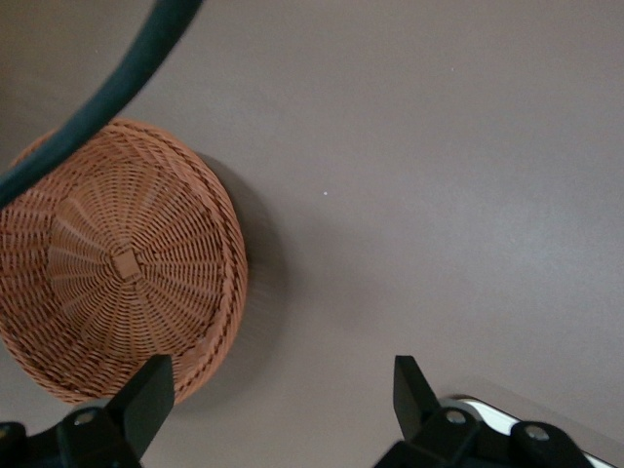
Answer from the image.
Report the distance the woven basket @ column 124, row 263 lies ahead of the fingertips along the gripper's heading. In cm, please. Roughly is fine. Approximately 25 cm.
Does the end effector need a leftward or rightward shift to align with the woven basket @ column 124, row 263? It's left for the woven basket @ column 124, row 263.
